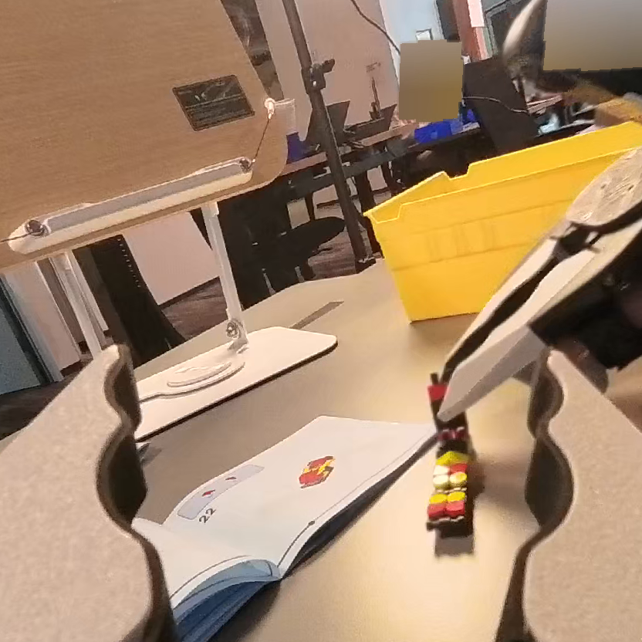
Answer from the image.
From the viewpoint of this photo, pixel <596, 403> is 11 centimeters away.
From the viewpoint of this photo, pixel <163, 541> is 28 centimeters away.
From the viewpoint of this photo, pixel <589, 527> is 8 centimeters away.
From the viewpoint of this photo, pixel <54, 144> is 51 centimeters away.
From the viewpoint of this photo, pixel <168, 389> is 56 centimeters away.
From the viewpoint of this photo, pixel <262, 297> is 309 centimeters away.
